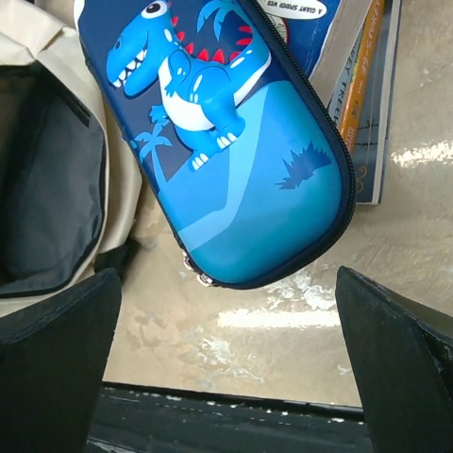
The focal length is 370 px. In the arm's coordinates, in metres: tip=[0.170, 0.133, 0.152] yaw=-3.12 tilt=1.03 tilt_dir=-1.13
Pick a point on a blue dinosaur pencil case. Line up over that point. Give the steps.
Blue dinosaur pencil case: at (227, 127)
Going straight down, the gripper lands at: (255, 272)
Offset right in the picture ≈ -0.008 m
Offset up in the picture ≈ 0.065 m
Picture right, in the arm's axes = (cos(yaw), sin(yaw)) = (cos(-3.12), sin(-3.12)) = (-1.000, -0.022)
Picture up, in the arm's axes = (-sin(yaw), cos(yaw)) = (0.022, -1.000)
Move = offset right × picture right + offset up × picture up = -0.008 × (-1.000, -0.022) + 0.065 × (0.022, -1.000) = (0.009, -0.065) m
Goal = tip + move = (0.170, 0.133) + (0.009, -0.065) = (0.179, 0.068) m
Length of the move = √(0.009² + (-0.065)²) = 0.066 m
Lined up to begin with (within 0.02 m)? 0.066 ≥ 0.02, so no
